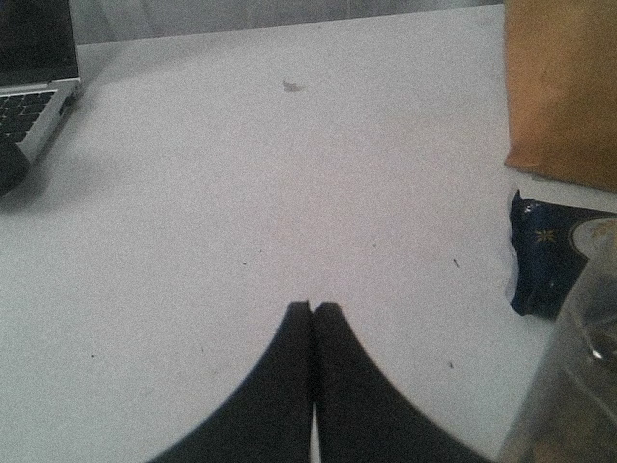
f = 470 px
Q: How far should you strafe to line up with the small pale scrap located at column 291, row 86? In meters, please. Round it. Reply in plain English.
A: In the left-right direction, the small pale scrap located at column 291, row 86 is displaced from the claw by 0.02 meters to the left.
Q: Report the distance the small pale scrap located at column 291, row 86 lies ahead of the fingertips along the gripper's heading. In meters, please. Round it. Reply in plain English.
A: For the fingertips to be even with the small pale scrap located at column 291, row 86, the arm must advance 0.44 meters.
